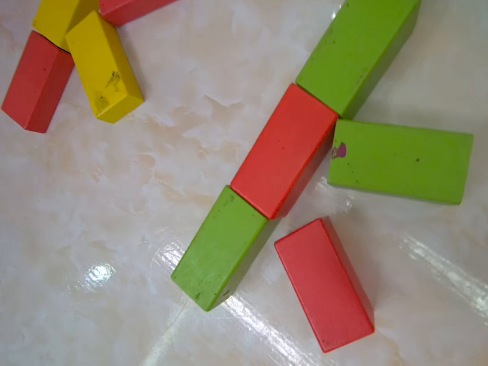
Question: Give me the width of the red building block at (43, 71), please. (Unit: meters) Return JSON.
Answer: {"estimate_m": 0.037}

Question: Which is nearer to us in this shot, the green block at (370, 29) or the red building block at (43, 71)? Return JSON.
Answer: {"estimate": "green block"}

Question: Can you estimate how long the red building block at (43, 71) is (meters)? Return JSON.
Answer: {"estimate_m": 0.062}

